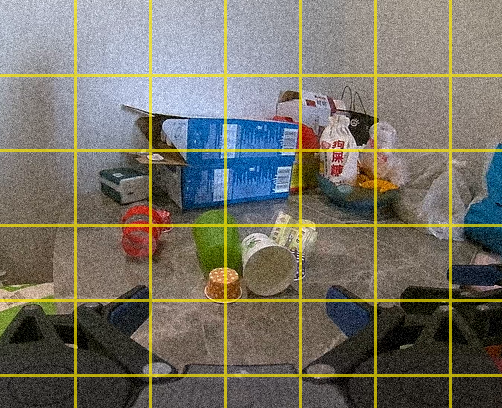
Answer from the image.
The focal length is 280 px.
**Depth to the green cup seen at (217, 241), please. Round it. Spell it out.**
Thirty-seven centimetres.

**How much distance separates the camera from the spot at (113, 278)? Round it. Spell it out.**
Thirty-five centimetres.

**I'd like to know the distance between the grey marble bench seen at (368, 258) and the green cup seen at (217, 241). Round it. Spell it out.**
Twenty-eight centimetres.

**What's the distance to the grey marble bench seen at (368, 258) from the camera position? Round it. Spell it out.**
Forty-six centimetres.

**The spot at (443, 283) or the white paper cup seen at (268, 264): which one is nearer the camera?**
The white paper cup seen at (268, 264).

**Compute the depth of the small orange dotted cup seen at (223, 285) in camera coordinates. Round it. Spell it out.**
Thirty-three centimetres.

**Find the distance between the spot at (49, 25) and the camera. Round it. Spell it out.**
Forty-six centimetres.

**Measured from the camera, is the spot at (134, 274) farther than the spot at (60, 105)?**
No.

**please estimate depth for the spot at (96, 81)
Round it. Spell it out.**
Sixty-one centimetres.

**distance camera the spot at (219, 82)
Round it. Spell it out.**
Eighty-two centimetres.

